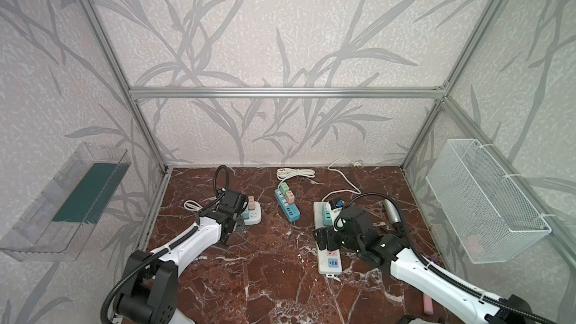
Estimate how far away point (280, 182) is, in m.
1.17
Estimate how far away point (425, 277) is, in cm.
49.9
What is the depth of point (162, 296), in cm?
44.2
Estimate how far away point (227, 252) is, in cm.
96.3
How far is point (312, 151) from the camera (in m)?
1.24
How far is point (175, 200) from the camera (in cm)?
112.1
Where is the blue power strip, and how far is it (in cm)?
(290, 211), 104.8 cm
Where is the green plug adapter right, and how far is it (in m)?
(284, 188), 1.070 m
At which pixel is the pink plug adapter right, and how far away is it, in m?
(290, 196), 1.038 m
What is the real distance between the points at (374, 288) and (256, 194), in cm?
59.4
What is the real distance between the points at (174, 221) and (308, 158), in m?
0.68
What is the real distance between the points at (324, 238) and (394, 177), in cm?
66.5
